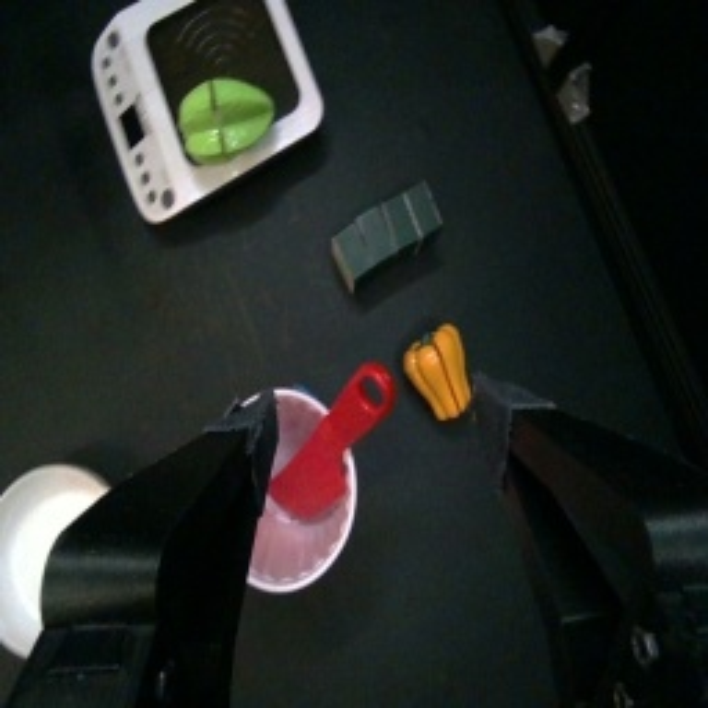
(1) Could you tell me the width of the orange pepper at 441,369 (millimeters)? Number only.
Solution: 47
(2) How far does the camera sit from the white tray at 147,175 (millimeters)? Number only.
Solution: 395
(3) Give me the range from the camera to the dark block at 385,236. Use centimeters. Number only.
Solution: 39
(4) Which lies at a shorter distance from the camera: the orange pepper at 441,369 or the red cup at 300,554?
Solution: red cup
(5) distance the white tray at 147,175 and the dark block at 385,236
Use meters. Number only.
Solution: 0.22
